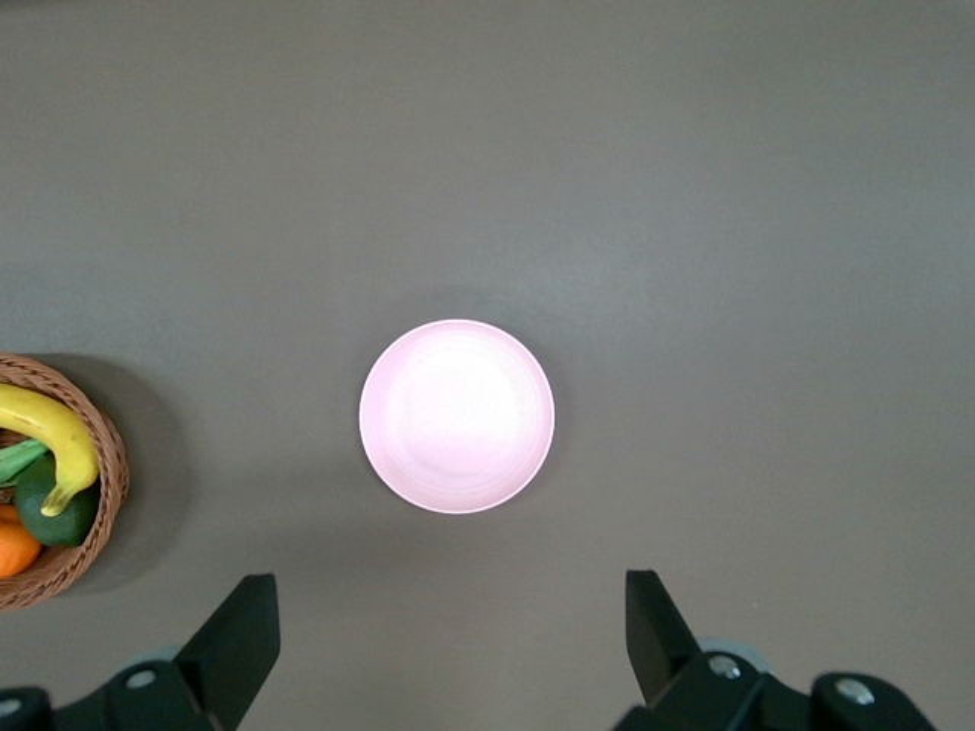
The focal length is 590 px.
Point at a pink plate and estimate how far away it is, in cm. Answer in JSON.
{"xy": [456, 416], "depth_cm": 61.5}
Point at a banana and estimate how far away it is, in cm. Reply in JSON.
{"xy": [54, 434], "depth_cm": 54.4}
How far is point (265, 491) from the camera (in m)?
0.619
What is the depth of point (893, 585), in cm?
63.9
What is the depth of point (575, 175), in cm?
62.0
